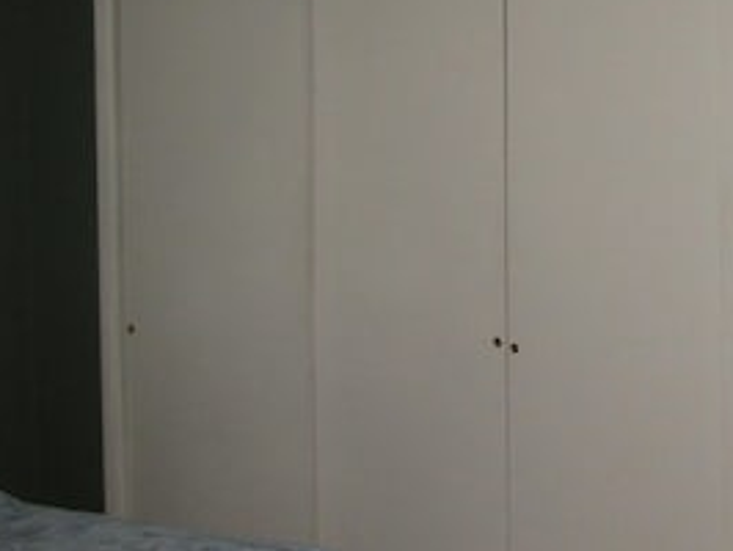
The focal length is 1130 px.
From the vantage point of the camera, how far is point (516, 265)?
10.1 ft

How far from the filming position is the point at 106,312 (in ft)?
12.6

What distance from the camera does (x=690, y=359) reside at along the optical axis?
2849mm

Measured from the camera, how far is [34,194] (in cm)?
402

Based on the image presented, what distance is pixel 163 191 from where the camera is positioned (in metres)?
3.71

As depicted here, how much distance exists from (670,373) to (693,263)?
0.29 m

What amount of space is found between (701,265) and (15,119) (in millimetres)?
2366

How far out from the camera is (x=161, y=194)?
371 centimetres

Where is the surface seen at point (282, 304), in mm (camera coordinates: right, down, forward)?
(-238, 82, 3476)

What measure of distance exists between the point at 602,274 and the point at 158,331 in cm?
150

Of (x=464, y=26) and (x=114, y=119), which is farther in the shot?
(x=114, y=119)

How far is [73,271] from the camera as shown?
12.9 feet

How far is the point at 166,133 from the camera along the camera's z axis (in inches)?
145

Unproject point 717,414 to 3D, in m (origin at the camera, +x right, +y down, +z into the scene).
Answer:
(0.89, 0.36, 2.82)

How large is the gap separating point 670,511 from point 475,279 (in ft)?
2.67

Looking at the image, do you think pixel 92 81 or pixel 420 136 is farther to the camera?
pixel 92 81

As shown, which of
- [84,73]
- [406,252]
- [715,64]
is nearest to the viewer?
[715,64]

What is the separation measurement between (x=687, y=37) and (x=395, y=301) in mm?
1122

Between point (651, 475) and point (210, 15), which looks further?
point (210, 15)

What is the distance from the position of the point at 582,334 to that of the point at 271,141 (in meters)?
1.12

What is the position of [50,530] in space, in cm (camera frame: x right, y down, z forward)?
(-53, 43, 210)

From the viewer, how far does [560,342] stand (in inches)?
119

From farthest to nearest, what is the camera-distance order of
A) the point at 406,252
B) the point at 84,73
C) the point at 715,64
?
the point at 84,73 > the point at 406,252 > the point at 715,64
